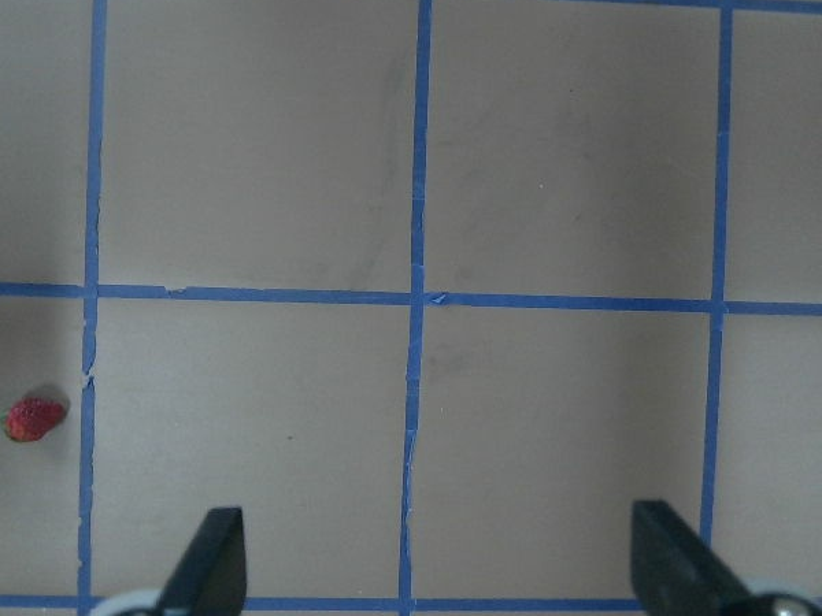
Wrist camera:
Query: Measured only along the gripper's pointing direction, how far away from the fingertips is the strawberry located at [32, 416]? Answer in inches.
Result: 11.0 in
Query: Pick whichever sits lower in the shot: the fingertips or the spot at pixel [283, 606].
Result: The spot at pixel [283, 606]
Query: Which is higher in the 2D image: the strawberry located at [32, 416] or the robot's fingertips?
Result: The strawberry located at [32, 416]
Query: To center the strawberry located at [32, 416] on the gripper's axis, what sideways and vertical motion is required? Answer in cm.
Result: Left 26.5 cm, down 6.2 cm
